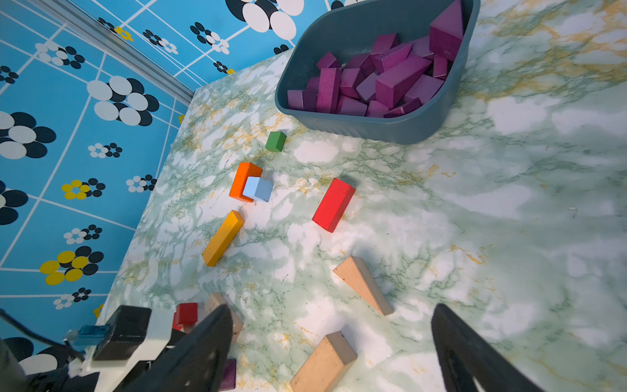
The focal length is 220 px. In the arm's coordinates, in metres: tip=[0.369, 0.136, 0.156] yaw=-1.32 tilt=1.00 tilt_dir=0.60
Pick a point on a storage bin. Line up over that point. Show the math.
Storage bin: pixel (373, 131)
Spot straight below the gripper: (398, 310)
Offset right in the image ≈ 0.003 m
Offset up in the image ≈ 0.172 m
Image right, in the arm's axes = (cos(yaw), sin(yaw)) = (cos(-1.32), sin(-1.32)) = (0.248, -0.969)
Image up, in the arm's axes = (-sin(yaw), cos(yaw)) = (0.969, 0.248)
Move = offset right × image right + offset up × image up = 0.003 × (0.248, -0.969) + 0.172 × (0.969, 0.248) = (0.167, 0.040) m
Goal = tip + move = (0.369, 0.136) + (0.167, 0.040) = (0.536, 0.176) m
Length of the move = √(0.167² + 0.040²) = 0.172 m
Lined up before the move (within 0.02 m)? 0.172 ≥ 0.02, so no
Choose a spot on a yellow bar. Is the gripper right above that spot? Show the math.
Yellow bar: pixel (222, 237)
Spot straight below the gripper: (398, 310)
Offset right in the image ≈ -0.266 m
Offset up in the image ≈ 0.095 m
Image right, in the arm's axes = (cos(yaw), sin(yaw)) = (cos(-1.32), sin(-1.32)) = (0.248, -0.969)
Image up, in the arm's axes = (-sin(yaw), cos(yaw)) = (0.969, 0.248)
Move = offset right × image right + offset up × image up = -0.266 × (0.248, -0.969) + 0.095 × (0.969, 0.248) = (0.026, 0.281) m
Goal = tip + move = (0.369, 0.136) + (0.026, 0.281) = (0.395, 0.417) m
Length of the move = √(0.026² + 0.281²) = 0.282 m
Lined up (within 0.02 m)? 0.282 ≥ 0.02, so no
